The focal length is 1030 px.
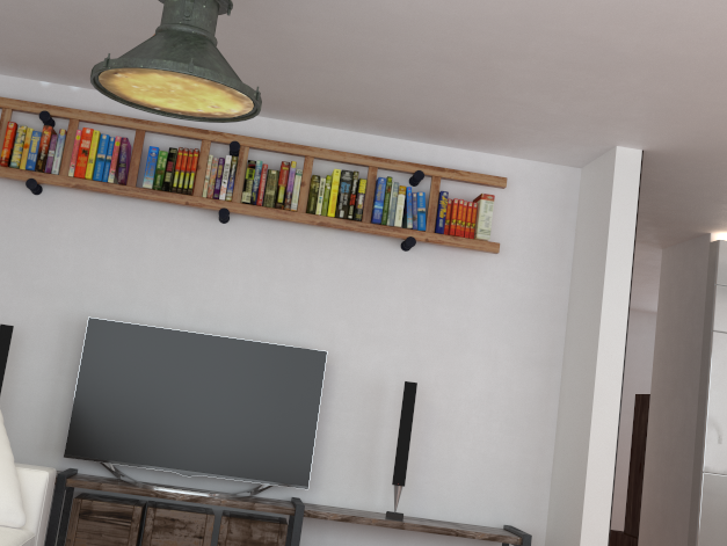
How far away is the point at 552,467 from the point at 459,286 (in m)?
1.09

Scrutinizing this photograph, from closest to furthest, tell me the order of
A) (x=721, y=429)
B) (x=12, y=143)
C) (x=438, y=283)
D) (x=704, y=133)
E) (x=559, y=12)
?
1. (x=559, y=12)
2. (x=704, y=133)
3. (x=12, y=143)
4. (x=438, y=283)
5. (x=721, y=429)

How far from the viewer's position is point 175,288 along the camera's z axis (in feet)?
18.0

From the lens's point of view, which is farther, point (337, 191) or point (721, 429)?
point (721, 429)

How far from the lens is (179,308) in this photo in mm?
5465

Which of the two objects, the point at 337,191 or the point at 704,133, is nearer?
the point at 704,133

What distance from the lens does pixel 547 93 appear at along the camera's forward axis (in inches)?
182

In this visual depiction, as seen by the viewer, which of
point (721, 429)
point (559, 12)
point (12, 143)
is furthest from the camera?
point (721, 429)

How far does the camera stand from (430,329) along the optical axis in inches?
221

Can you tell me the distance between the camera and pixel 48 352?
5351 mm

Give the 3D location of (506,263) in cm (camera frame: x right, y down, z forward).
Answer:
(79, -5, 572)

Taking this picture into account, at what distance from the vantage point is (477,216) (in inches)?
219

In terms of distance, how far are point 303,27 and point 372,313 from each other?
1885 mm

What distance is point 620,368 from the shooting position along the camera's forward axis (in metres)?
5.18

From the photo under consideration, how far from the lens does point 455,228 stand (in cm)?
553

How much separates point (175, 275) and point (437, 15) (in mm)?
2271

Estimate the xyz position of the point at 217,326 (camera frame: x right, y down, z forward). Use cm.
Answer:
(-78, 28, 548)

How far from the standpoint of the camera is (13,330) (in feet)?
17.5

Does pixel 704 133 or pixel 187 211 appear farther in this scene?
pixel 187 211

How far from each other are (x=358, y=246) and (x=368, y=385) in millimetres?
754

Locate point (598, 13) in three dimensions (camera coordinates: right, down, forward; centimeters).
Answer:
(85, -94, 368)

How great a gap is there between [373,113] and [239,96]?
1.99 m

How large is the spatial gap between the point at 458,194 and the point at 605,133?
94 centimetres
